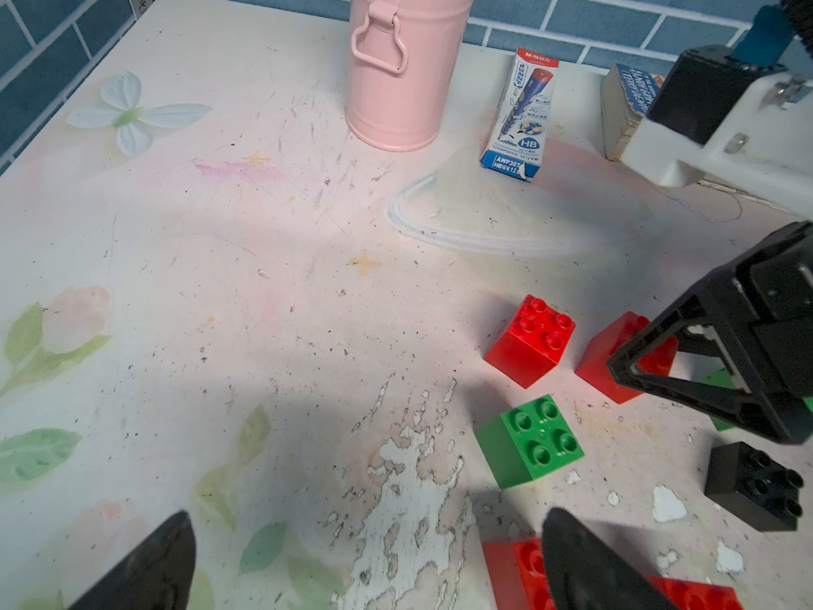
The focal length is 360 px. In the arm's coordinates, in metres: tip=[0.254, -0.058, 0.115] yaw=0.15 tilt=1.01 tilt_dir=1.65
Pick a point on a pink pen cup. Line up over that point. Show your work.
Pink pen cup: at (405, 18)
Where the gripper would land: (341, 527)
Offset right in the picture ≈ 0.028 m
Offset up in the picture ≈ 0.287 m
Picture right, in the arm's axes = (cos(yaw), sin(yaw)) = (cos(0.15), sin(0.15)) = (0.989, 0.149)
Picture up, in the arm's axes = (-sin(yaw), cos(yaw)) = (-0.149, 0.989)
Move = offset right * picture right + offset up * picture up = 0.028 * (0.989, 0.149) + 0.287 * (-0.149, 0.989) = (-0.015, 0.288) m
Goal = tip + move = (0.254, -0.058) + (-0.015, 0.288) = (0.239, 0.230) m
Length of the move = sqrt((-0.015)^2 + 0.288^2) = 0.288 m
Lined up to begin with (within 0.02 m)? 0.288 >= 0.02, so no
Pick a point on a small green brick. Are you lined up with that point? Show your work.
Small green brick: at (528, 444)
Where the gripper would land: (341, 527)
Offset right in the picture ≈ 0.089 m
Offset up in the picture ≈ 0.033 m
Picture right, in the arm's axes = (cos(yaw), sin(yaw)) = (cos(0.15), sin(0.15)) = (0.989, 0.149)
Picture up, in the arm's axes = (-sin(yaw), cos(yaw)) = (-0.149, 0.989)
Move = offset right * picture right + offset up * picture up = 0.089 * (0.989, 0.149) + 0.033 * (-0.149, 0.989) = (0.083, 0.046) m
Goal = tip + move = (0.254, -0.058) + (0.083, 0.046) = (0.337, -0.012) m
Length of the move = sqrt(0.083^2 + 0.046^2) = 0.095 m
Lined up (within 0.02 m)? 0.095 >= 0.02, so no
